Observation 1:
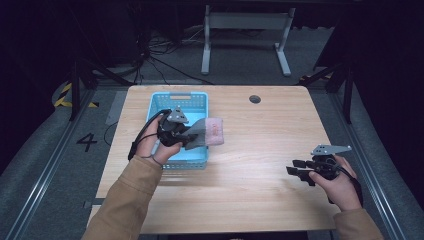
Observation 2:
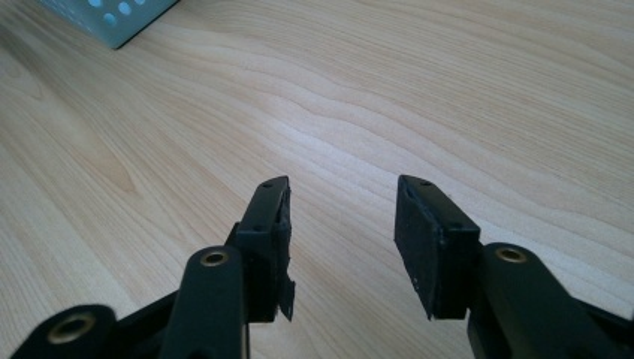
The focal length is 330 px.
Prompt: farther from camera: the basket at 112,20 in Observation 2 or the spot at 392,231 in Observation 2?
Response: The basket at 112,20 in Observation 2

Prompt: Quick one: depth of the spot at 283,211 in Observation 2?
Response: 88 millimeters

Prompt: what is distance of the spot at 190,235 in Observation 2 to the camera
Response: 178 millimeters

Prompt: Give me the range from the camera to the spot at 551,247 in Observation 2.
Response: 146 millimeters

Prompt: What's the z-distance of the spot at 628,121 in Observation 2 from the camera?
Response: 168 millimeters

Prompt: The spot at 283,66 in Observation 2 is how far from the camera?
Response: 230 millimeters

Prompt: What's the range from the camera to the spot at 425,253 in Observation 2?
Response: 79 millimeters

